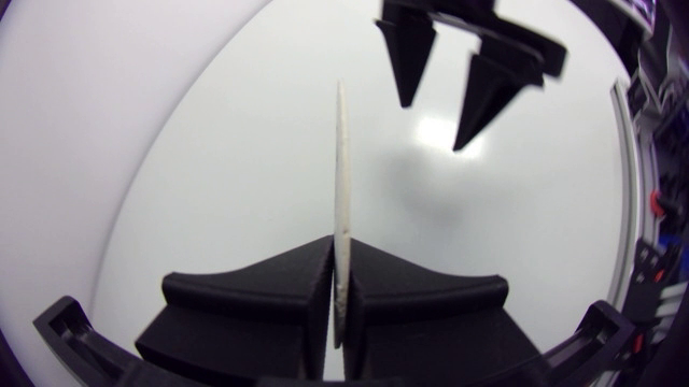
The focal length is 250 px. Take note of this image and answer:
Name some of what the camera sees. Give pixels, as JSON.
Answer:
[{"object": "coaster", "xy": [341, 161]}]

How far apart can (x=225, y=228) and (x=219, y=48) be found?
512mm

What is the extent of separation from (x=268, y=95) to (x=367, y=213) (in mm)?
261

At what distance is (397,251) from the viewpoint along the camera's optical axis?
23.3 cm

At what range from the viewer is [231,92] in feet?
1.402

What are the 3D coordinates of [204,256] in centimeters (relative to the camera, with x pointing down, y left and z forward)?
(11.6, 18.3, 30.0)

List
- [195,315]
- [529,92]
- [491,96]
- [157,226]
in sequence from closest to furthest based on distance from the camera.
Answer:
[195,315] → [491,96] → [529,92] → [157,226]

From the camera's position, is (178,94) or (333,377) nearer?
(333,377)

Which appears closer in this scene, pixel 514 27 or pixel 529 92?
pixel 514 27

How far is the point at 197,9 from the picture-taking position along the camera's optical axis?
1.453 ft

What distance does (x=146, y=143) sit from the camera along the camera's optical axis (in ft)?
1.554

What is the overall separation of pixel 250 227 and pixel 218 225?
0.193 feet

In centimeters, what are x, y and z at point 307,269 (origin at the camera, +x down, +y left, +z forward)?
(2.9, 0.8, 7.0)

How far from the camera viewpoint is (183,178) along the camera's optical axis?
37.6 centimetres

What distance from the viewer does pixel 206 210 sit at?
330mm

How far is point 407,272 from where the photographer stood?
67mm

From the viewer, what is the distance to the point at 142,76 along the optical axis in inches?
15.91

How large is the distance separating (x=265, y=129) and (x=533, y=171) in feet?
1.210
